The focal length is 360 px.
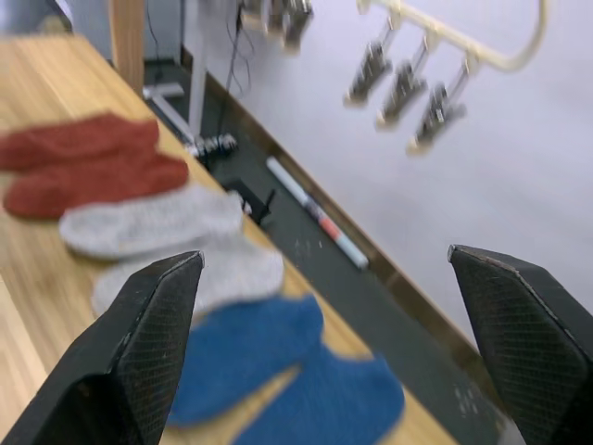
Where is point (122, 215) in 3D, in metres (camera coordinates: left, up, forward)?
(0.197, 0.006, 0.407)

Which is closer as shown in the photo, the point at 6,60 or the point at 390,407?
the point at 390,407

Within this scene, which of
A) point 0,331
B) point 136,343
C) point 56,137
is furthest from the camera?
point 56,137

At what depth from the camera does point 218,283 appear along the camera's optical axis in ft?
1.241

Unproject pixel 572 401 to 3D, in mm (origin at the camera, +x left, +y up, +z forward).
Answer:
(-47, -31, 61)

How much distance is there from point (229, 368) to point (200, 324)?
5.2 cm

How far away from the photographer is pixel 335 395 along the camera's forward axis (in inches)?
12.62

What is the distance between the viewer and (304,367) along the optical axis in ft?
1.103

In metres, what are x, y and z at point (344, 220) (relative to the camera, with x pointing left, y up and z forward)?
(-0.180, 0.002, 1.374)

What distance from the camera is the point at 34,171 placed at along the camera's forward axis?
1.374ft

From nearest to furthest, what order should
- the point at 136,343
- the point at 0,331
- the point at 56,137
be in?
the point at 136,343 → the point at 0,331 → the point at 56,137

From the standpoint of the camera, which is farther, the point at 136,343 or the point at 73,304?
the point at 73,304

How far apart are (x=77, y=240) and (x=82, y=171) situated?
12.2 cm

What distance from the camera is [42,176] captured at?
0.408 m

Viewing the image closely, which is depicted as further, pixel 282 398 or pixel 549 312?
pixel 282 398

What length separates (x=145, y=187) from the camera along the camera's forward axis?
0.453 meters

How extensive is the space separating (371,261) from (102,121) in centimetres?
101.6

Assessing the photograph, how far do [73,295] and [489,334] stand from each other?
1.160 ft

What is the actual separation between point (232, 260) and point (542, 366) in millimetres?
362

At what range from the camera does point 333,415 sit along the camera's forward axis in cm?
30.6

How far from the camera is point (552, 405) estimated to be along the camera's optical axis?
65 mm

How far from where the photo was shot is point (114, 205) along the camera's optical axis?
419 millimetres

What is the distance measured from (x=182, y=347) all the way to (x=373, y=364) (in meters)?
0.305
